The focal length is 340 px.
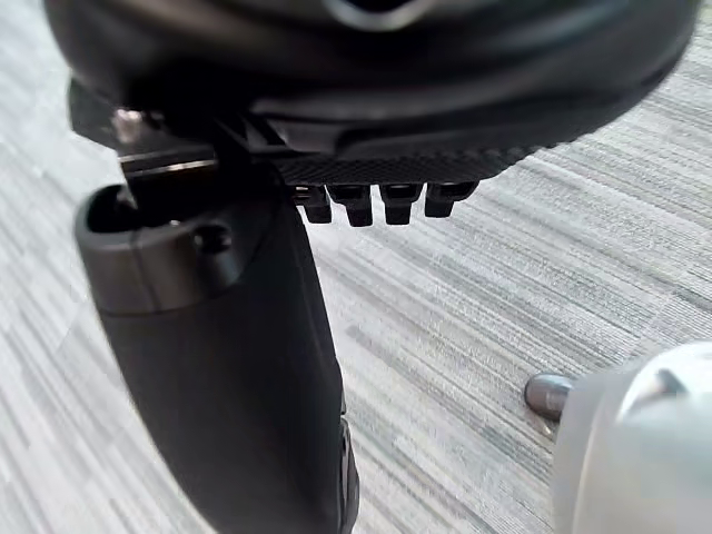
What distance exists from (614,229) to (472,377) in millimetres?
325

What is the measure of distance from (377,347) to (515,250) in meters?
0.29

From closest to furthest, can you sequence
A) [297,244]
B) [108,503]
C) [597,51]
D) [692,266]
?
[597,51]
[297,244]
[692,266]
[108,503]

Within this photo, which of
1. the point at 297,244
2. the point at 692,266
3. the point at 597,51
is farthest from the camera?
the point at 692,266

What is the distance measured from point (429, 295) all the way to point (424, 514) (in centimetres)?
34.6

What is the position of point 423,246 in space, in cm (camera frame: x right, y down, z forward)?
(11.2, -4.6, 61.3)

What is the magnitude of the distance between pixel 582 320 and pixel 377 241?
360 millimetres

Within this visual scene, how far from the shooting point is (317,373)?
7.1 cm

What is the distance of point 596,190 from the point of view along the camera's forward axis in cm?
54.4

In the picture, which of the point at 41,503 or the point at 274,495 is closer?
the point at 274,495

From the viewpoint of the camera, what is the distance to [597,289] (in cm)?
51.7

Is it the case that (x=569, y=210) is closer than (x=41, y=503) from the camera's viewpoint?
Yes

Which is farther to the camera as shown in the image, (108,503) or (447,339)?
(108,503)

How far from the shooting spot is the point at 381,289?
618 millimetres

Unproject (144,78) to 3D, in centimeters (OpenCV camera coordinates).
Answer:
(-2.9, -2.6, 4.5)

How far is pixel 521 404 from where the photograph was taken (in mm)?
516

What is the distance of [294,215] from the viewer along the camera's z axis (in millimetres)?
69

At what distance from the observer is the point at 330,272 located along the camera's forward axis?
656 millimetres

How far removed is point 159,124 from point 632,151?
2.298 feet

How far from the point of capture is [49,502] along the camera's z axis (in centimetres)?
74.1

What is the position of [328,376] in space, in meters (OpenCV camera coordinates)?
(-0.008, 0.024, 0.076)

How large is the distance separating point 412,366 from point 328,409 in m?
0.53

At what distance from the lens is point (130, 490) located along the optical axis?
69.0cm
